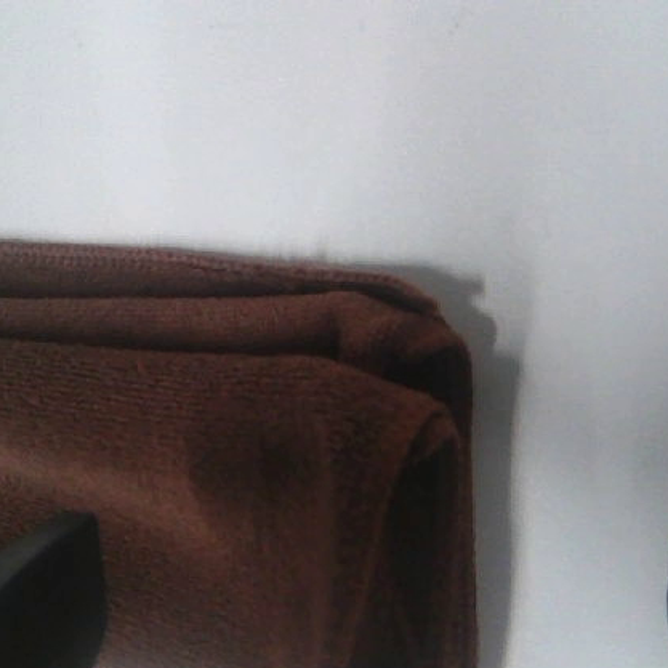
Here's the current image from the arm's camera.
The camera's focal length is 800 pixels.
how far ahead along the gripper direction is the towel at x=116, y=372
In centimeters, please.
Roughly 5 cm
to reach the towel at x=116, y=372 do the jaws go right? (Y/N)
N
